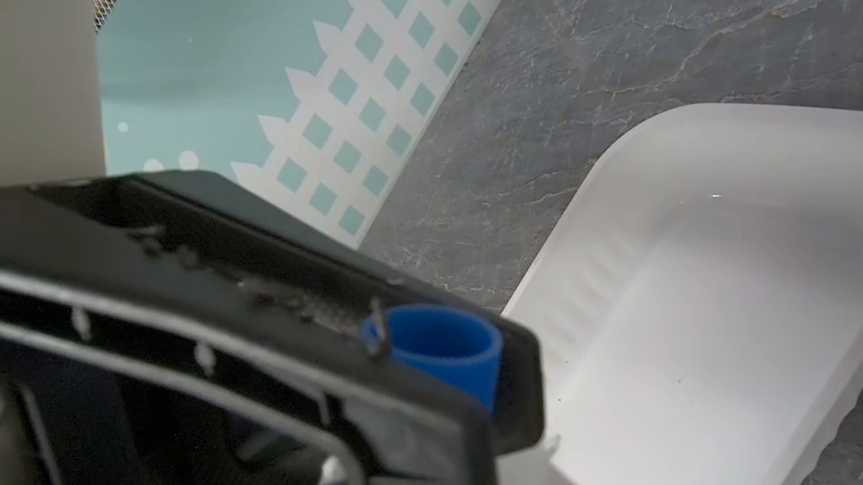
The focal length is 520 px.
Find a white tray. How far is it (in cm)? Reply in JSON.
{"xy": [718, 293], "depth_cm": 30.0}
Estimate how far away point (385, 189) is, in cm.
71.6
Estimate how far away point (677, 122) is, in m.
0.292
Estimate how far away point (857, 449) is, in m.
0.232
